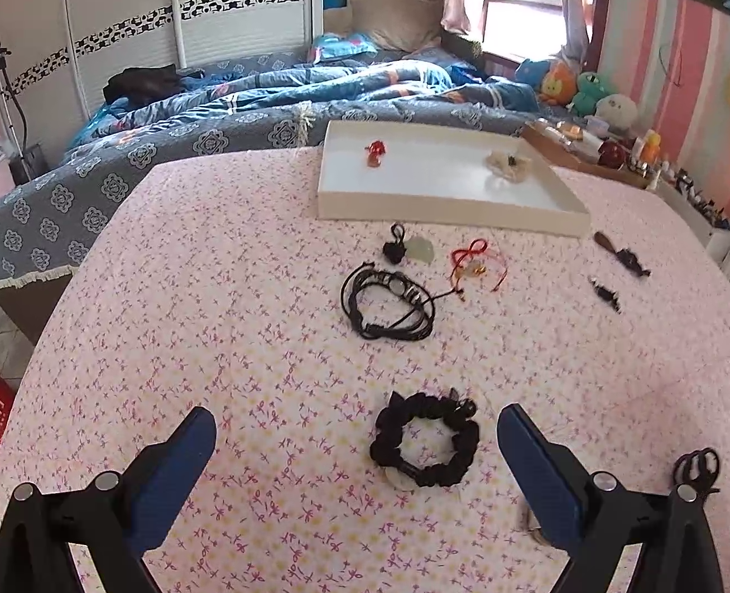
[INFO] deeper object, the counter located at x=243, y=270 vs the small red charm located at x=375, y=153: The small red charm.
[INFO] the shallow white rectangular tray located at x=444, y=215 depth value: 352 mm.
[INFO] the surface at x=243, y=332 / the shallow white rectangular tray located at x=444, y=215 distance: 232 mm.
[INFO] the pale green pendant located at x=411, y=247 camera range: 324 mm.
